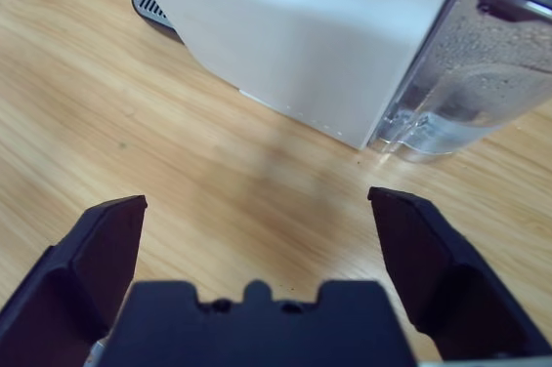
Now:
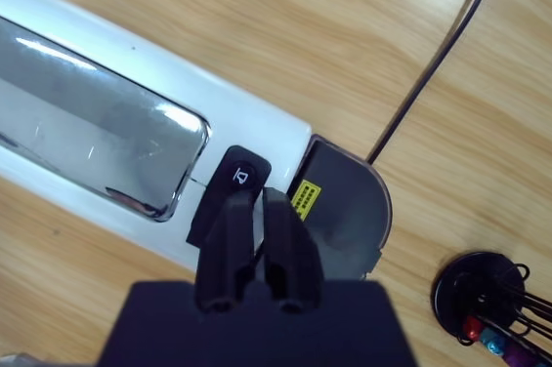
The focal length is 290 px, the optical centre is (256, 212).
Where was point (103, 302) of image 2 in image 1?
[163, 236]
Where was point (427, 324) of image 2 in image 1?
out of view
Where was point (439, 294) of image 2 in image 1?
out of view
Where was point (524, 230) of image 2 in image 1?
out of view
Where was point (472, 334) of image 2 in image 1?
out of view
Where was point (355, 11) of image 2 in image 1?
out of view
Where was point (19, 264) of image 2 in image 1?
[74, 183]
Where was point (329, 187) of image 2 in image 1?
out of view
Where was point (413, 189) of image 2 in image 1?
out of view
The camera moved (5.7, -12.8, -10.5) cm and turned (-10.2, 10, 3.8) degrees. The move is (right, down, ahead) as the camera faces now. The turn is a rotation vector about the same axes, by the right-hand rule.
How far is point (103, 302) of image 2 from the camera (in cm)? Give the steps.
Match in image 1: (163, 236)
Lens distortion: small
With the camera's turn undone = (163, 236) rotated by (10.2, -10, -3.8) degrees = (103, 192)
Disparity in y = 192 − 302 = -110 px
Pixels from centre = 192 − 212 = -20 px
Depth = (focal length × move down − pixels from centre × move ahead) ÷ disparity = (290 × (-12.8) − (-20) × (-10.5)) ÷ (-110) = (-3712 − 210) ÷ (-110) = -3922 ÷ (-110) = 35.7 cm
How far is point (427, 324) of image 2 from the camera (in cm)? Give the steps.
Match in image 1: out of view, so can't triangulate
Depth by eye ≈ 35.5 cm
